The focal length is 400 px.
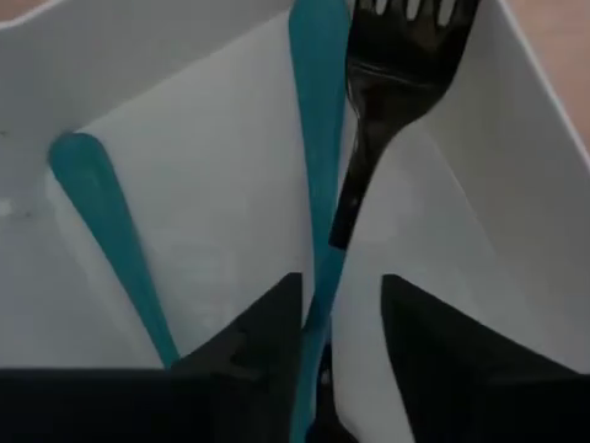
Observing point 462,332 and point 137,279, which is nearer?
point 462,332

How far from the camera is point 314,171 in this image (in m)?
0.134

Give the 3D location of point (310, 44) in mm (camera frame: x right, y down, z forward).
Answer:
(5, -58, 132)

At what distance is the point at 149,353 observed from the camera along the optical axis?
0.459ft

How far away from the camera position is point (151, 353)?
0.458 ft

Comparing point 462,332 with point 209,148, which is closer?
point 462,332

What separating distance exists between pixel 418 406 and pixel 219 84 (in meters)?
0.112

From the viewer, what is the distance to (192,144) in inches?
5.31

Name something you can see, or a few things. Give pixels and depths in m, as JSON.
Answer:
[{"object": "teal-handled fork", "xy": [320, 185], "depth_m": 0.134}]

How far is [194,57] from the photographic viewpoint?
0.134 m

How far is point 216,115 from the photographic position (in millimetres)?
135

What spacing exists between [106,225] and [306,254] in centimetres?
6.8

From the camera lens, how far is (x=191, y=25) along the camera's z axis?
129mm

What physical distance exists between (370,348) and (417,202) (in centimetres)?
5.4

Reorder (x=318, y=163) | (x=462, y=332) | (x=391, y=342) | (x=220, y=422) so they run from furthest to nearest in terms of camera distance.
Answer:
1. (x=318, y=163)
2. (x=391, y=342)
3. (x=462, y=332)
4. (x=220, y=422)

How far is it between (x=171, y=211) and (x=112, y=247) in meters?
0.024

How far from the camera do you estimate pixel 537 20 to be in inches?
5.41

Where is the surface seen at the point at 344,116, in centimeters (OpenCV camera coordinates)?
(1.6, -3.4, 13.0)
